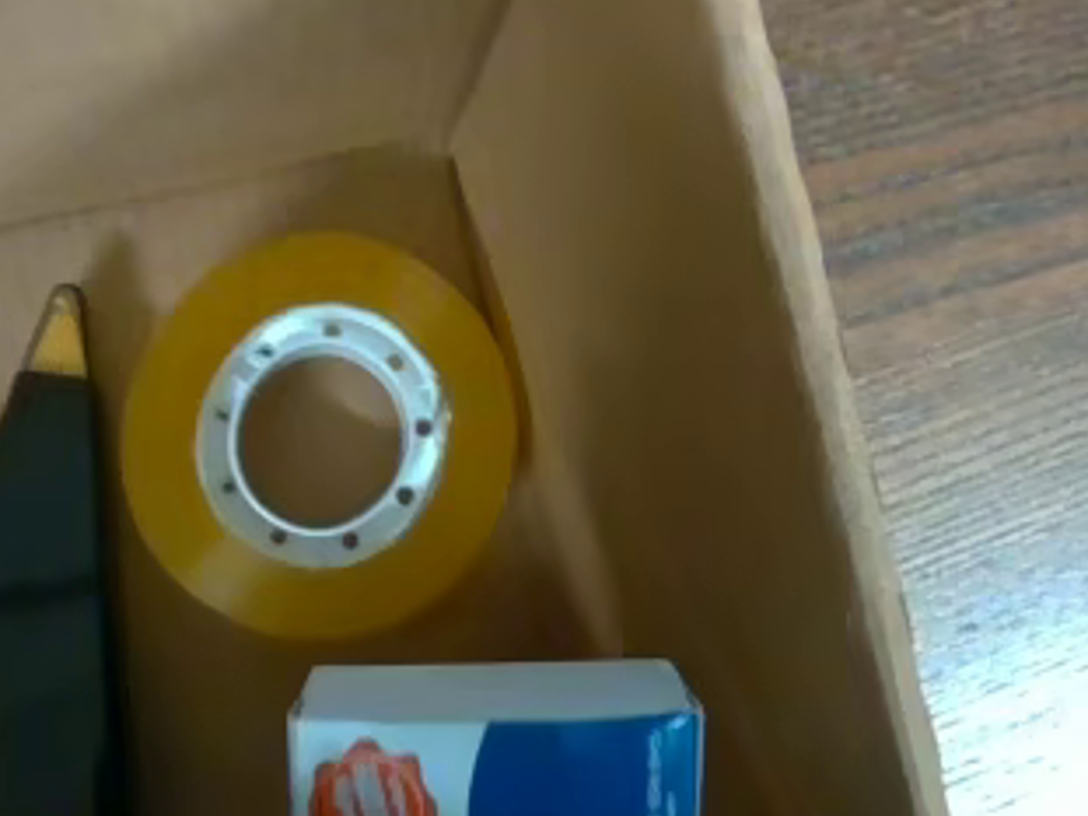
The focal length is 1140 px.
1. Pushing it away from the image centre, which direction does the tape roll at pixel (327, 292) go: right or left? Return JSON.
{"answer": "left"}
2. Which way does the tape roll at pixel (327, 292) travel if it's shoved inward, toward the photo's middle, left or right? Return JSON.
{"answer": "right"}
